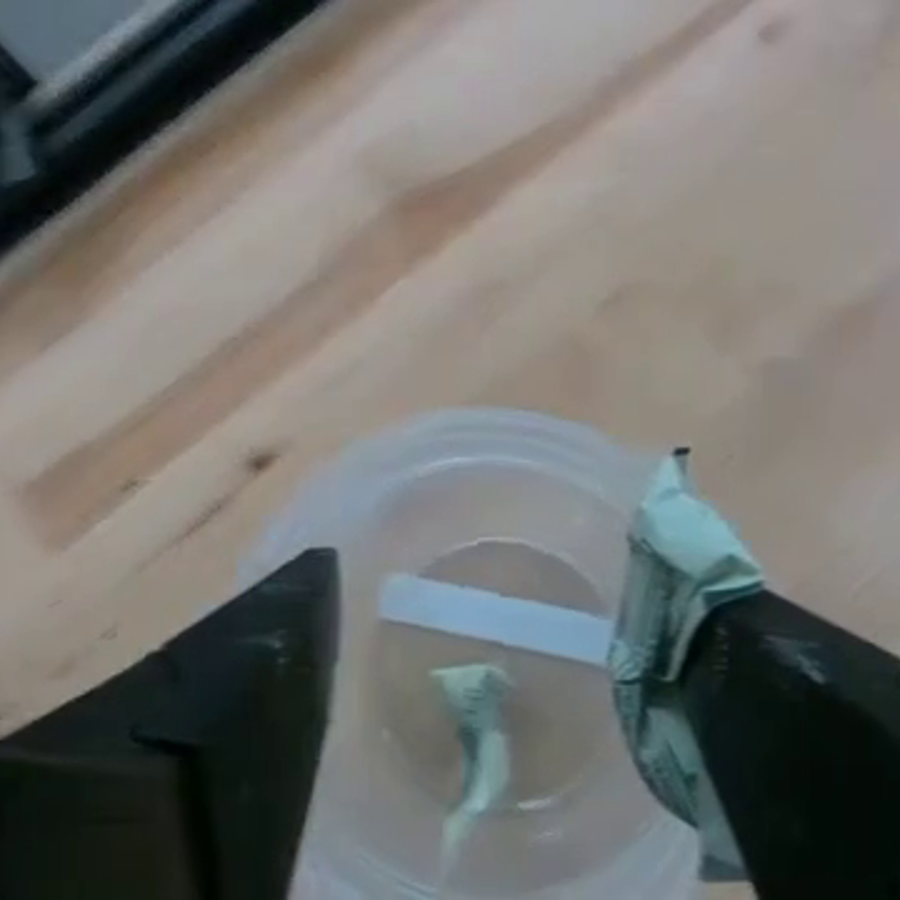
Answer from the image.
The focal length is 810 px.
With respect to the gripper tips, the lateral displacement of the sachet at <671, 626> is 1.9 centimeters right.
